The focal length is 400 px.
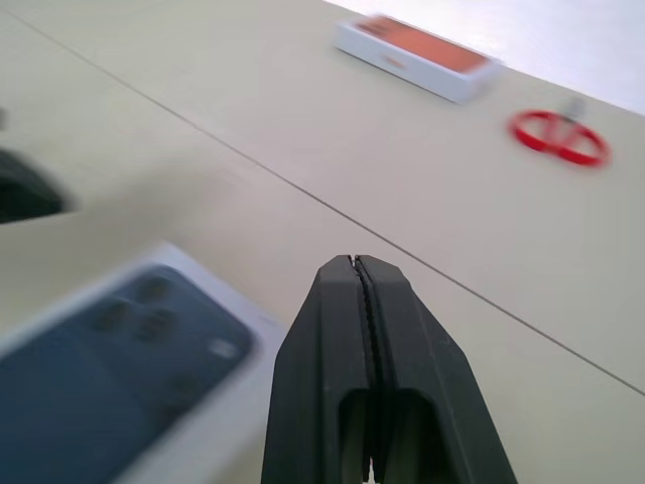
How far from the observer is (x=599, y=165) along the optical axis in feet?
1.200

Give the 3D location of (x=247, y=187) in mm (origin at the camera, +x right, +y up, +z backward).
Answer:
(-51, 40, -293)

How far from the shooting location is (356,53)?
46.9cm

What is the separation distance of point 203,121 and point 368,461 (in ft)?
1.092

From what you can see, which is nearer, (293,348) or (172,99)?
(293,348)

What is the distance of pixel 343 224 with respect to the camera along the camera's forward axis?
27.6 cm

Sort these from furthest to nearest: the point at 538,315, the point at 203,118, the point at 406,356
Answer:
the point at 203,118, the point at 538,315, the point at 406,356

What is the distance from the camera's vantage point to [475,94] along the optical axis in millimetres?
441

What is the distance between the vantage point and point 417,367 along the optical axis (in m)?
0.061

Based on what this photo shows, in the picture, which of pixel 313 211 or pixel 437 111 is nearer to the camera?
pixel 313 211

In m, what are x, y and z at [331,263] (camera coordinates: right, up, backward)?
(0.003, -0.005, -0.093)

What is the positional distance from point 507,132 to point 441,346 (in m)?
0.389

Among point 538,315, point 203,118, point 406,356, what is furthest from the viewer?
point 203,118

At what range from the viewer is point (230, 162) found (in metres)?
0.311

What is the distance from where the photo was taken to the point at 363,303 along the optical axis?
2.94 inches

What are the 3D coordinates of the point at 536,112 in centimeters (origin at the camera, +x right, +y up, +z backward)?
(23.0, 13.6, -41.6)

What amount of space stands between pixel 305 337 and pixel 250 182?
242 mm

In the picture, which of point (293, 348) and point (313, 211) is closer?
point (293, 348)

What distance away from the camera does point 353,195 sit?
300 mm

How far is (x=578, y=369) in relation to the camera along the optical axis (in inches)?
8.38

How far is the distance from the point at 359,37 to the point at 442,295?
348mm

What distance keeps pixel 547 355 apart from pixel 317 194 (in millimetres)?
178
